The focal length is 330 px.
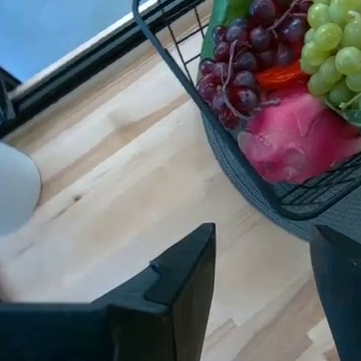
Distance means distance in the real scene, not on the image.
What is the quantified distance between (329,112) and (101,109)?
258mm

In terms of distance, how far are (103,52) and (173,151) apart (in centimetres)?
14.3

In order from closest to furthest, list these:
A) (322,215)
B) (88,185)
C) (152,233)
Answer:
(322,215)
(152,233)
(88,185)

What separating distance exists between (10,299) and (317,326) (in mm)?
309

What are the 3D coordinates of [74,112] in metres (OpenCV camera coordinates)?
(-0.118, -0.078, 0.405)

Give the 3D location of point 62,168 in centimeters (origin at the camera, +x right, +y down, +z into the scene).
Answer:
(-12.7, -1.3, 39.1)

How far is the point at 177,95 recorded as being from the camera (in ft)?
1.262

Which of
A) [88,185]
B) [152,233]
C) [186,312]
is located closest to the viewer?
[186,312]

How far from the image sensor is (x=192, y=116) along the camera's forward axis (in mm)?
375

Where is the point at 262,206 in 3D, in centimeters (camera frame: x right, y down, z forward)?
(8.6, 2.7, 33.3)

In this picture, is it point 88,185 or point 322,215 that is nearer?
point 322,215

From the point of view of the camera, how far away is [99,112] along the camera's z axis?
39.9 cm

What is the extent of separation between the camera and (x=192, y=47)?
0.394m

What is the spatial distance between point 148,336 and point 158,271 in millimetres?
26

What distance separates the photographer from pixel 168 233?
34.9 centimetres

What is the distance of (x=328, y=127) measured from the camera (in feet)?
0.827

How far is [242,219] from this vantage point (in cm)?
33.6

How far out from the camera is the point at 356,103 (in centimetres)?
21.9

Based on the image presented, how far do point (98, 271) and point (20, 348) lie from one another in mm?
332

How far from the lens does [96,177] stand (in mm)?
380

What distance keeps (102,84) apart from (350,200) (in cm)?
30.9

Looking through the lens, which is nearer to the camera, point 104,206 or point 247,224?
point 247,224

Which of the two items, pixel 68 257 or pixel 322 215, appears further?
pixel 68 257
